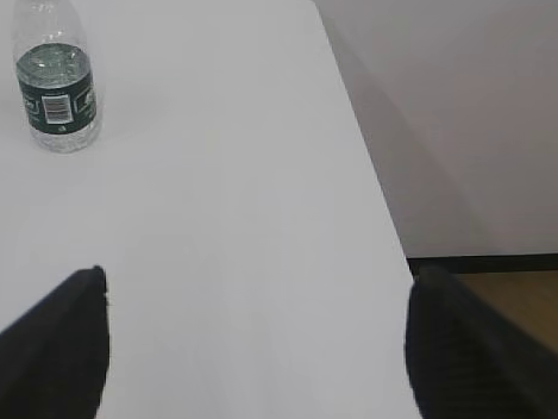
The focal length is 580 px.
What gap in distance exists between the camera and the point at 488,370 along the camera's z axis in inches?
3.43

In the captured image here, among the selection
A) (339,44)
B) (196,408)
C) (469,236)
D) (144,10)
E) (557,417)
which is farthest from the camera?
(469,236)

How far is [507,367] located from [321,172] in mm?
474

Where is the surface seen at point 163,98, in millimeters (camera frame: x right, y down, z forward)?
(-118, -114, 589)

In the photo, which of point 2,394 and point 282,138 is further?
point 282,138

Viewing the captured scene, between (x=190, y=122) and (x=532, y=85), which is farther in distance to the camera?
(x=532, y=85)

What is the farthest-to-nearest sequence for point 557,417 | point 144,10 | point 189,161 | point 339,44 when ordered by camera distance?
point 339,44 → point 144,10 → point 189,161 → point 557,417

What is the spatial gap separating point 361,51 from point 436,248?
1.970ft

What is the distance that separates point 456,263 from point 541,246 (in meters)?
0.186

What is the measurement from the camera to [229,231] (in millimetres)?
494

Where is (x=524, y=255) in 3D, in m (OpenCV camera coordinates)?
(0.557, 0.102, 1.369)

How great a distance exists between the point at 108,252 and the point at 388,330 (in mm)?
225

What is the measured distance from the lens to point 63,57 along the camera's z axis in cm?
44.8

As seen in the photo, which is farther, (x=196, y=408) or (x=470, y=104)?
(x=470, y=104)

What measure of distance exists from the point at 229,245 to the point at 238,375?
11.0 cm

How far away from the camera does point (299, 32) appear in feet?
2.286

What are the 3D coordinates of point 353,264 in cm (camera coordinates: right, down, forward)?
(6.2, 4.5, 48.8)

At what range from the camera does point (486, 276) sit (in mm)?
1441

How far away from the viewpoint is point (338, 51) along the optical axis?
830 mm

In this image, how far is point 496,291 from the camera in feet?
4.655

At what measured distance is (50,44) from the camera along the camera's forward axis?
43.4 cm

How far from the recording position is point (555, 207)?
1222 mm

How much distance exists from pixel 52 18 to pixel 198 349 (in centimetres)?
26.4
